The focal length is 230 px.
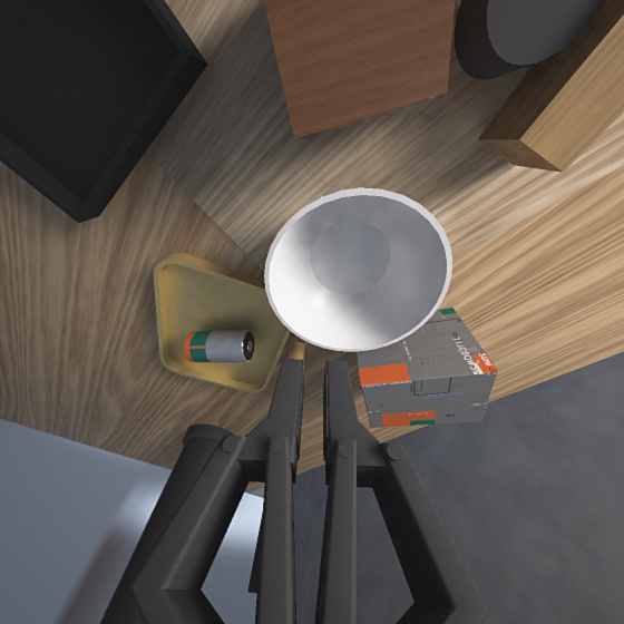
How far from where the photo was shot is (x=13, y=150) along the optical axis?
0.490 ft

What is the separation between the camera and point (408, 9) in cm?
7.3

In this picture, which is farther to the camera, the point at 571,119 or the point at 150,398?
the point at 150,398

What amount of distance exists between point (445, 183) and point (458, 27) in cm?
6.9

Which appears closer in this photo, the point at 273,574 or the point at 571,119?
the point at 273,574

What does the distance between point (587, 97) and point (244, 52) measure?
16.3cm

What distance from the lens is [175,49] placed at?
0.120 metres

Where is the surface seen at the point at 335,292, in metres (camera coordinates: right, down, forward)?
(0.022, -0.018, 0.203)

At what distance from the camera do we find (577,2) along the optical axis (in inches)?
3.41

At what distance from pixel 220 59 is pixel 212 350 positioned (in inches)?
8.08

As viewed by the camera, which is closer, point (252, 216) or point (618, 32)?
point (618, 32)

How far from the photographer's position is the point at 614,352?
23.1 centimetres

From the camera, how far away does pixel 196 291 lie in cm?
21.5

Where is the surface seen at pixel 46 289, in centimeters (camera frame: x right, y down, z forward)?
(-27.3, -2.3, 23.2)

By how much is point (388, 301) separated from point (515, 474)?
1.283 ft

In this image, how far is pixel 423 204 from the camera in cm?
16.0

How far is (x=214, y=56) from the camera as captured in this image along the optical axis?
0.123 m
